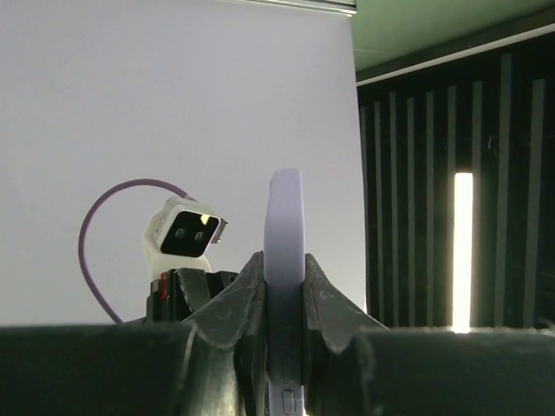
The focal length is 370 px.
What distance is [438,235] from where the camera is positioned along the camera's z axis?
2305 millimetres

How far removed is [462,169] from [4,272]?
2083 millimetres

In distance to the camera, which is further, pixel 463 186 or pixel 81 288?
pixel 463 186

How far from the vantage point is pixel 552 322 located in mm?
1780

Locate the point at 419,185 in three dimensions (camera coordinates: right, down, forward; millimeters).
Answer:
(915, -142, 2367)

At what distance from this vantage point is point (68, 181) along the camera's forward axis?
73.4 centimetres

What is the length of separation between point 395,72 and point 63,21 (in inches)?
73.17

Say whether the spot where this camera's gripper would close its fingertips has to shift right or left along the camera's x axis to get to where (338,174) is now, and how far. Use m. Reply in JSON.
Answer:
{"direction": "right", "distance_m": 0.161}

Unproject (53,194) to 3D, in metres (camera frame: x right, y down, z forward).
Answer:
(-0.428, -0.026, 0.725)

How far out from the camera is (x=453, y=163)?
2068mm

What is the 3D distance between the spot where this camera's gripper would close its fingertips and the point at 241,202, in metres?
0.74

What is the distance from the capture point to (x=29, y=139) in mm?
700

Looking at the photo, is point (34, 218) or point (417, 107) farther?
point (417, 107)

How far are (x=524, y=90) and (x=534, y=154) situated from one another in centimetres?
31.1

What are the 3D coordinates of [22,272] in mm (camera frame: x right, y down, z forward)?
(-480, 122, 714)

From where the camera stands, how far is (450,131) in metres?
2.04

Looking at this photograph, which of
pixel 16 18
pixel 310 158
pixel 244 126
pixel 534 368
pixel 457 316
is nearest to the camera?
pixel 534 368

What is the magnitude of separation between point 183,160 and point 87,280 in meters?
0.31

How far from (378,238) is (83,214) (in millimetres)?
2364

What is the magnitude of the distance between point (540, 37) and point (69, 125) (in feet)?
6.05

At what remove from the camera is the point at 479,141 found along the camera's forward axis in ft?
6.21

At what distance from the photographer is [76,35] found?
71.6 centimetres

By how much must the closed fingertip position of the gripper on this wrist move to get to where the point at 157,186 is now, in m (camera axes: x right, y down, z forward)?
(-0.258, -0.065, 0.654)

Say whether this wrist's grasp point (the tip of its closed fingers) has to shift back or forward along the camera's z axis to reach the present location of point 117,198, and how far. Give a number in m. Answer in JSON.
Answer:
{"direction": "forward", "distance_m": 0.624}

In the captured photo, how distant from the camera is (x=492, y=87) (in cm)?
182.3

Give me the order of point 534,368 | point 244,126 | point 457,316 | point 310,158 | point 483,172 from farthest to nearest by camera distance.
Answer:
1. point 457,316
2. point 483,172
3. point 310,158
4. point 244,126
5. point 534,368

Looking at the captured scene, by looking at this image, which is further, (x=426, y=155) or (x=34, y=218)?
(x=426, y=155)
